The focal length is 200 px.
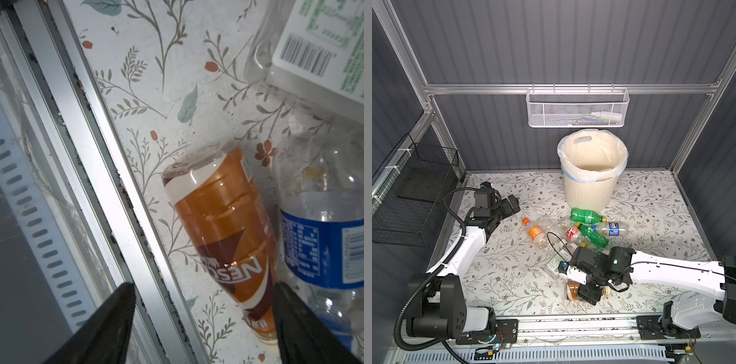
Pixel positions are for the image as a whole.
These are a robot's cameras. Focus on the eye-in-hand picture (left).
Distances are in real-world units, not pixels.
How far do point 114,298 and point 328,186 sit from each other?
0.121 m

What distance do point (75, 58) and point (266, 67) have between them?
158 mm

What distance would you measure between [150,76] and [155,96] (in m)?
0.015

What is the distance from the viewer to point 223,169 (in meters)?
0.113

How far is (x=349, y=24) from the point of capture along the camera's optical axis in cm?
10.3

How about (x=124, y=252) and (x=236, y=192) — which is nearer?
(x=236, y=192)

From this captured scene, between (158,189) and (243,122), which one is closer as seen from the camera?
(243,122)

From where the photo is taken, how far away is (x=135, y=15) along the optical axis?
6.52 inches

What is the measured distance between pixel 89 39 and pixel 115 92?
44mm

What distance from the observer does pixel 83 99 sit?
18.9 cm

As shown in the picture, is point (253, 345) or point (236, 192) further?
point (253, 345)

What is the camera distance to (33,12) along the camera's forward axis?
183 mm

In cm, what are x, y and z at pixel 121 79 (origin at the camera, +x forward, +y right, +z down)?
(17.7, -5.0, -8.1)

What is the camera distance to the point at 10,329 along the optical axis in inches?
9.86

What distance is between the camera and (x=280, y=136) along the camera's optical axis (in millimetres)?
159

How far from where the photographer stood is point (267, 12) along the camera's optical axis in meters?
0.145

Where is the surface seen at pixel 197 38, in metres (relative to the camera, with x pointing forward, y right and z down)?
(0.159, 0.013, -0.106)
